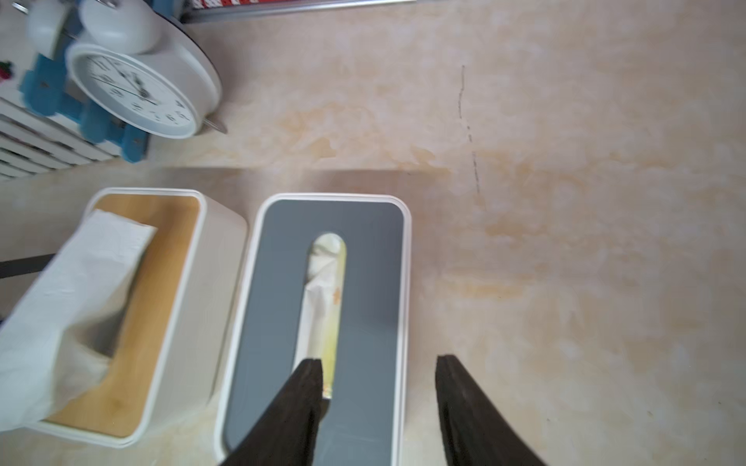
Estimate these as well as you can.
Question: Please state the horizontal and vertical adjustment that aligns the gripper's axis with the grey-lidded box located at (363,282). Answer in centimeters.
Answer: You'd move 0.9 cm to the left and 2.7 cm down.

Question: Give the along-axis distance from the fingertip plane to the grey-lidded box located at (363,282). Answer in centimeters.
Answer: 8.9 cm or so.

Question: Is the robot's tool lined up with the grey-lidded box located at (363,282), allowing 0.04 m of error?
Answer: Yes

